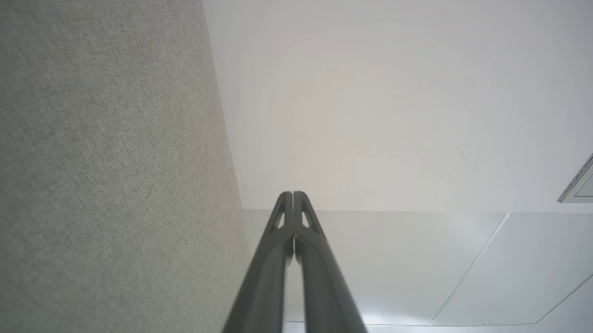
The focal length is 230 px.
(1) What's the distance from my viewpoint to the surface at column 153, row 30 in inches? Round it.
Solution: 8
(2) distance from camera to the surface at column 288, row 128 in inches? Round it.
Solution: 25
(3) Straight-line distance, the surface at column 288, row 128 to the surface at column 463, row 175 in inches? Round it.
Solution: 20
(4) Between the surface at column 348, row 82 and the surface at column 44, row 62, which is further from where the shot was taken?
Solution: surface at column 348, row 82
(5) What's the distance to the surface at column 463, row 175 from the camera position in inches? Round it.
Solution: 24
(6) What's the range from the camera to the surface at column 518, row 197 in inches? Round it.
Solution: 25
